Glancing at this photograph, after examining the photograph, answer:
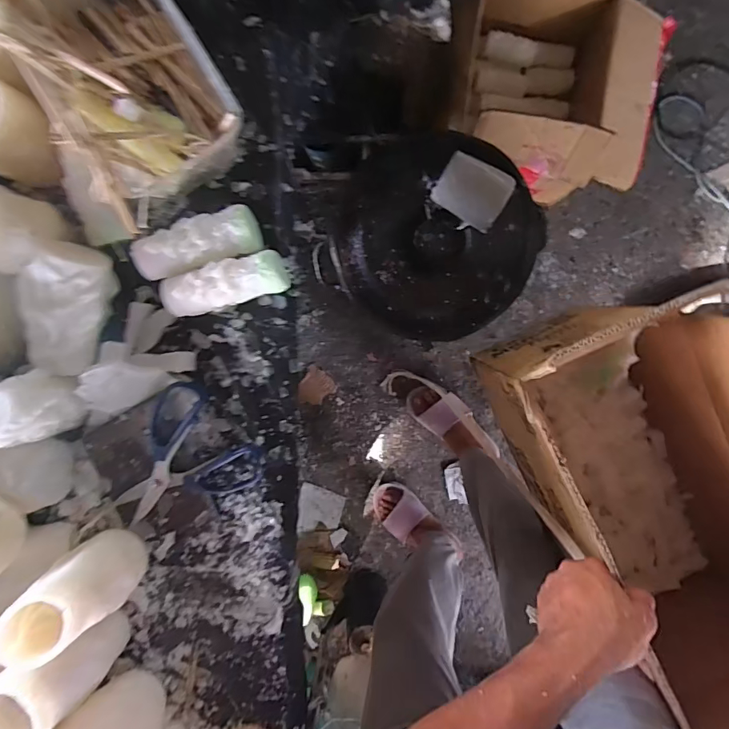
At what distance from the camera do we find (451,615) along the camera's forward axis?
2.526 feet

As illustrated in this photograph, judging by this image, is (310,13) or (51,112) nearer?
(51,112)

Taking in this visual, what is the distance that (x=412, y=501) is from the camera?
1.087 meters

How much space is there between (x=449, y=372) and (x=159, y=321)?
790 mm

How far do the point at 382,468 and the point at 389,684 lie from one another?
1.826 feet

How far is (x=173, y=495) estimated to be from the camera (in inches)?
17.15

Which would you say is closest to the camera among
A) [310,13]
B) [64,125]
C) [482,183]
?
[64,125]

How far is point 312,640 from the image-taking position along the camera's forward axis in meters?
1.115

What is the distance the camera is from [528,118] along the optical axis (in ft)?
2.539

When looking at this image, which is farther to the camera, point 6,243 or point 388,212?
point 388,212

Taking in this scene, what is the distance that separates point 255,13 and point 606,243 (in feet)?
3.053

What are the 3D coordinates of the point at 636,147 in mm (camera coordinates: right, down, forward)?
(532, -424, 873)

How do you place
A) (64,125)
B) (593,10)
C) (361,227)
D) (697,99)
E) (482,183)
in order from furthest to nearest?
(697,99) > (593,10) > (361,227) > (482,183) > (64,125)

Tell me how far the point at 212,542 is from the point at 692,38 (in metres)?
1.369

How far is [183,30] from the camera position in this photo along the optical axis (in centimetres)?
33.8

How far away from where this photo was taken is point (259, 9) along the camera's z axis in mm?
409

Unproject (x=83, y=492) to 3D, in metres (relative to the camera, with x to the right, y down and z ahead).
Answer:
(-0.276, 0.125, 0.438)

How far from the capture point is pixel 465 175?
67.2 centimetres

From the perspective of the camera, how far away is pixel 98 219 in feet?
1.305

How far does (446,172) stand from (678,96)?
2.427ft

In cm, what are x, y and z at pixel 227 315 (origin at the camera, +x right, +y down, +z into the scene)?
(-12.9, -4.6, 41.9)

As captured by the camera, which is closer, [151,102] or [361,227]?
[151,102]

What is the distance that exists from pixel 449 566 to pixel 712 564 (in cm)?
44.2
